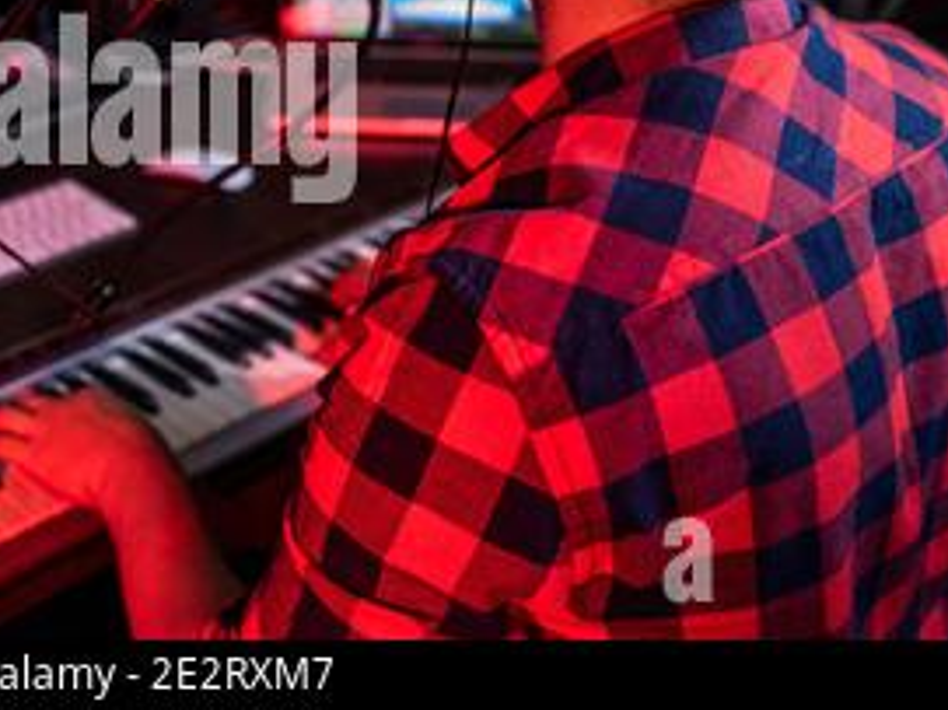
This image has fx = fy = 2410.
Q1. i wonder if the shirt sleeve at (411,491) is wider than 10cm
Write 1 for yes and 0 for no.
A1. 1

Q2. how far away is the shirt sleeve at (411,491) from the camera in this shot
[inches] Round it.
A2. about 52in

